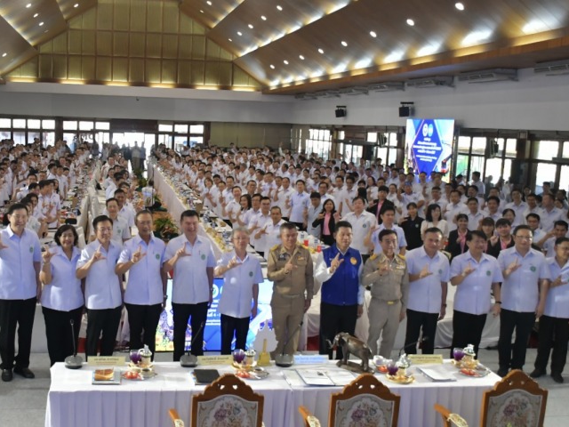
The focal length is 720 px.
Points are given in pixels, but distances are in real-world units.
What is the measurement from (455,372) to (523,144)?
12223mm

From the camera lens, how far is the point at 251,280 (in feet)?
22.8

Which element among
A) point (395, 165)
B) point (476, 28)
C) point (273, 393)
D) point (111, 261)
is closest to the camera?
point (273, 393)

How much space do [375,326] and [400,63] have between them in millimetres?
13127

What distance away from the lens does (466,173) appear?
65.0 feet

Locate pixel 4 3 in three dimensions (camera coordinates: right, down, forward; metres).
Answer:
(-8.25, -6.20, 21.33)

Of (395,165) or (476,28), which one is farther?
(395,165)

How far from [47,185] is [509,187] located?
33.9 feet

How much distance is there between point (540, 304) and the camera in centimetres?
746

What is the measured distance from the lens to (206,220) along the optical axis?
41.6 ft

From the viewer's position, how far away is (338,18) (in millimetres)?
19549

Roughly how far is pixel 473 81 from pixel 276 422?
14.5 metres

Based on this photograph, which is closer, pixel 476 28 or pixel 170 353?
pixel 170 353

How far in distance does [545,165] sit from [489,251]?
772 centimetres

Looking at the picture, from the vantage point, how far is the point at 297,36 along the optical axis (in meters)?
24.3

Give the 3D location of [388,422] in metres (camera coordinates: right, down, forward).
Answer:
(0.69, 1.40, 4.83)

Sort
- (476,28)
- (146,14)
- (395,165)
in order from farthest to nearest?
1. (146,14)
2. (395,165)
3. (476,28)

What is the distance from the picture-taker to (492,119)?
18.1 m

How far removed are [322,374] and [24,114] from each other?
3569 centimetres

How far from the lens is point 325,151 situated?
3391cm

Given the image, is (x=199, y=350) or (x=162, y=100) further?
(x=162, y=100)

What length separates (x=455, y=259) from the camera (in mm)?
7334

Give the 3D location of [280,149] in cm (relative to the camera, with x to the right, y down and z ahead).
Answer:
(-20, -315, 3587)
